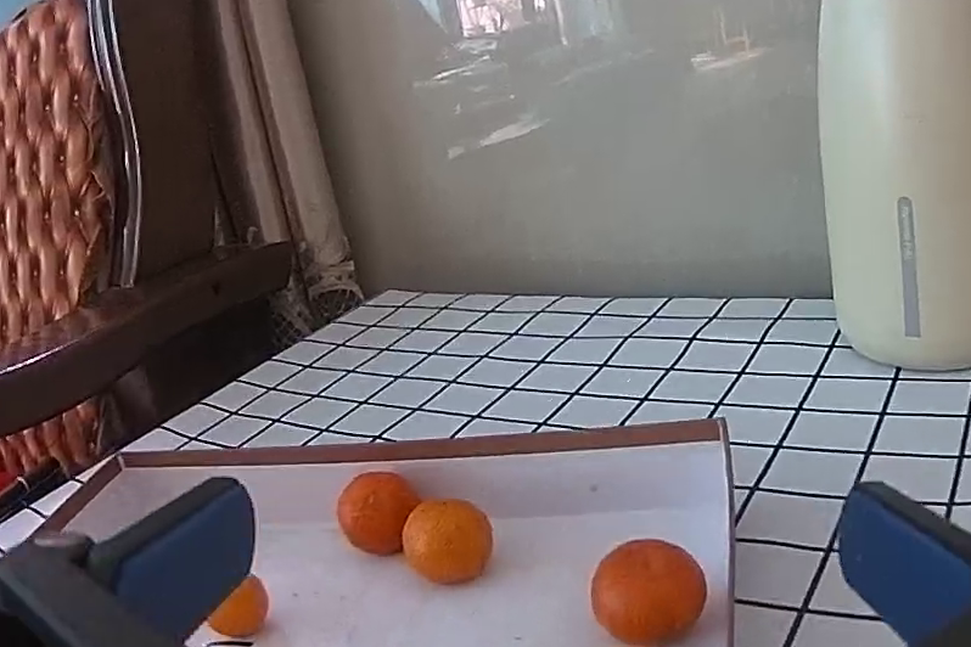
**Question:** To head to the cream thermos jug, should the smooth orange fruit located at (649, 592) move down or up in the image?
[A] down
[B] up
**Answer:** [B] up

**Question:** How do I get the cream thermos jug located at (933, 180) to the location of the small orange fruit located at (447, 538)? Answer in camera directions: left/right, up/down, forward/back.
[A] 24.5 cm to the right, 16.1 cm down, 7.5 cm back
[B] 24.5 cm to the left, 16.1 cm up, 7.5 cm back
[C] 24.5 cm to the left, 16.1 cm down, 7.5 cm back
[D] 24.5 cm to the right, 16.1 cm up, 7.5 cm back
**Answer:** [C] 24.5 cm to the left, 16.1 cm down, 7.5 cm back

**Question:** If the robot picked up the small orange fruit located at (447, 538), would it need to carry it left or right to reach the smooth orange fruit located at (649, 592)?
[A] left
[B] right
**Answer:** [B] right

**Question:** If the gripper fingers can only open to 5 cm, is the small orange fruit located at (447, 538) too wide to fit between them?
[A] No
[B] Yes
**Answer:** [A] No

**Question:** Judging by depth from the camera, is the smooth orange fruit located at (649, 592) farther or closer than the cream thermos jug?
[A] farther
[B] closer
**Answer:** [B] closer

